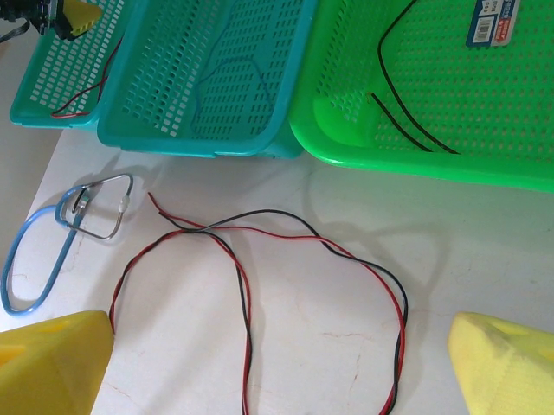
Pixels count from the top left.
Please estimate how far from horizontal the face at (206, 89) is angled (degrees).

3

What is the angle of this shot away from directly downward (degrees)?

33

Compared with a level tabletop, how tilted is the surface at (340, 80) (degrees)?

78

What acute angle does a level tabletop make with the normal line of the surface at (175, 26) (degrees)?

11

